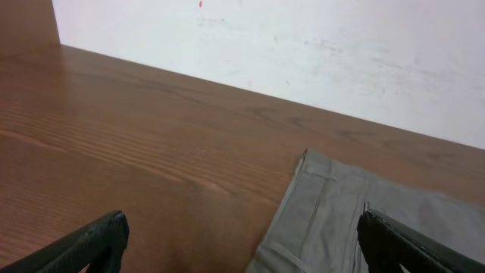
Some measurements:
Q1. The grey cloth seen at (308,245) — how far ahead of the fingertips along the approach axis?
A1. 12.4 centimetres

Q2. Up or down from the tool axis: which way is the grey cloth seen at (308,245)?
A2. Down

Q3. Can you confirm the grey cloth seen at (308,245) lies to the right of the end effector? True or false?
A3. True

